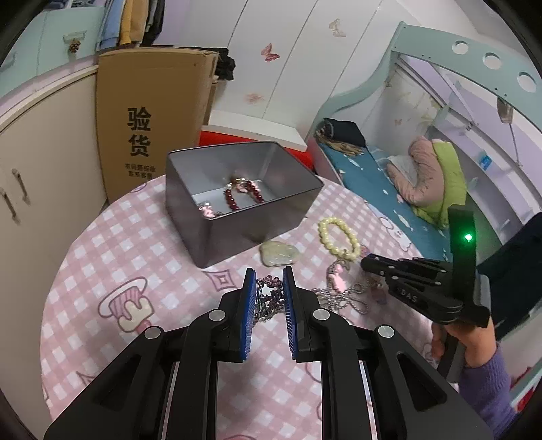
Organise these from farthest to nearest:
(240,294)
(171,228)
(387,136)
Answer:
(387,136), (171,228), (240,294)

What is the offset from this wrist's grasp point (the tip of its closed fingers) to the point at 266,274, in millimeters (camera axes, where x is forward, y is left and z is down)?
(74, 1, 14)

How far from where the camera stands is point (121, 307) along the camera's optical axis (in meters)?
0.132

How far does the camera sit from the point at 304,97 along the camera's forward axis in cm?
128.0

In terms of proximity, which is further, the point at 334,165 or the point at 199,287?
the point at 334,165

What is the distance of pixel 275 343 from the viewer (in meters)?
0.160

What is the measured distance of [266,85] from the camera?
118.7 cm

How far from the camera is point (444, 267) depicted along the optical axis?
0.193 metres

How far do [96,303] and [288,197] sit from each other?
0.645 feet

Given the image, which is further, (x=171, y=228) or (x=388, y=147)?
(x=388, y=147)

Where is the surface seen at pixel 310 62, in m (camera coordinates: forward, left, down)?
(1.070, -0.289, -1.100)

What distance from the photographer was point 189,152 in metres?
0.187

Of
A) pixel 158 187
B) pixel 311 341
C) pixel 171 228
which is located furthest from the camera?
pixel 158 187

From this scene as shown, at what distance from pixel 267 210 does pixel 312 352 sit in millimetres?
130

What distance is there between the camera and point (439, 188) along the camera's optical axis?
1.044 m

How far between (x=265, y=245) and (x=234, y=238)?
4.8cm

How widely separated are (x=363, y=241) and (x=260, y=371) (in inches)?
9.16

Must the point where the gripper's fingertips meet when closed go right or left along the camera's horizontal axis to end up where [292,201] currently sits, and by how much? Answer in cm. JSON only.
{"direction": "right", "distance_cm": 2.4}

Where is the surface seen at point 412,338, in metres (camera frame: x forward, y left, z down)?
(0.198, -0.192, 0.150)

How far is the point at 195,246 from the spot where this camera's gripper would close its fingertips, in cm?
7.4

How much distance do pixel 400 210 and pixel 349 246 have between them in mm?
1118

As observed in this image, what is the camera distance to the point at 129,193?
208 mm

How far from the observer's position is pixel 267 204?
0.170 m

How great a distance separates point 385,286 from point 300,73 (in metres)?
1.428

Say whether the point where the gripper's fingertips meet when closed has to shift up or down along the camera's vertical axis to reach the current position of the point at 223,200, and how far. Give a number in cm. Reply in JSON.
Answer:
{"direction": "up", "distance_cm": 6.5}

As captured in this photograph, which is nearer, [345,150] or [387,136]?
[345,150]

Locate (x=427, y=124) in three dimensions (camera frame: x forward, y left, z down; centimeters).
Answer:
(141.8, -157.0, -99.5)
